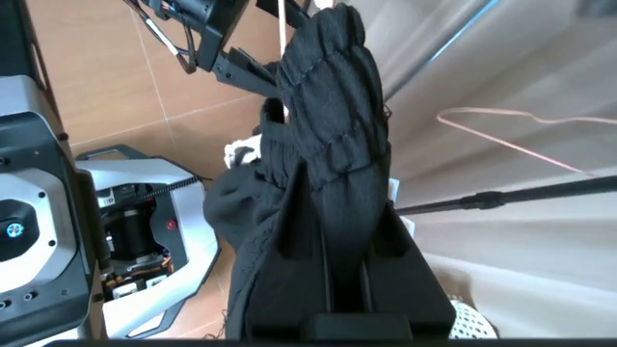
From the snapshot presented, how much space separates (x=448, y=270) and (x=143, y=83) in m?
1.410

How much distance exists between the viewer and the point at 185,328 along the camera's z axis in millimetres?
1161

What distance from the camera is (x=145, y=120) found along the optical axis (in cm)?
123.2

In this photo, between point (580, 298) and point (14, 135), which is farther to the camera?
point (580, 298)

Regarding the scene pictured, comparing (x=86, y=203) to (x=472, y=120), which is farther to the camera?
(x=472, y=120)

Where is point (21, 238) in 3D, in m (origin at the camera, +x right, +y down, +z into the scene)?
(-0.353, 0.081, 0.377)

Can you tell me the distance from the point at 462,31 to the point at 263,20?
96.4cm

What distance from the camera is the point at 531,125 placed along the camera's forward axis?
0.668 metres

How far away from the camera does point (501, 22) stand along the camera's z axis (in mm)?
613

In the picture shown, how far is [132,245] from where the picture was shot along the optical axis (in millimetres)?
974

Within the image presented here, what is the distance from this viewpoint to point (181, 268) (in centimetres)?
96.8

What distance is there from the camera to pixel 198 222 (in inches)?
39.25

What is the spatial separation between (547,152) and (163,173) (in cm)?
101.8

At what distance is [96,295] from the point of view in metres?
0.398

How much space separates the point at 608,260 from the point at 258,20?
1.417 m

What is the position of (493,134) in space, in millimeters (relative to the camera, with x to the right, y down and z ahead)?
(468, -98, 775)

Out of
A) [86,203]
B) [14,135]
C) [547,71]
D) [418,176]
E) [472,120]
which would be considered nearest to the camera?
[14,135]

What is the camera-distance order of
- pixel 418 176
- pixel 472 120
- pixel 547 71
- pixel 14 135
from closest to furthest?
pixel 14 135
pixel 547 71
pixel 472 120
pixel 418 176

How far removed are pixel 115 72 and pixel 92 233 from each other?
3.314ft

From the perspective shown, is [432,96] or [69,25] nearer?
[432,96]

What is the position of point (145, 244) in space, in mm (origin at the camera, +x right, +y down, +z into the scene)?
(-518, 227, 984)

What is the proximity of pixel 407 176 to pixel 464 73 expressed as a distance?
57.2cm

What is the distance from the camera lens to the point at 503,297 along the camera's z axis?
90.5 cm
